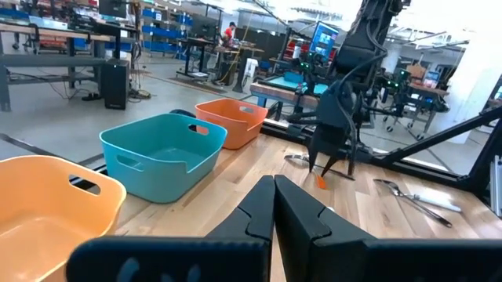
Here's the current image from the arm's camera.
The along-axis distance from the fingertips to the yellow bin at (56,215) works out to 15.2 cm.
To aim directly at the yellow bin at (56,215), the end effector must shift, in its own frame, down.
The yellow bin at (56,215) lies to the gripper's left.
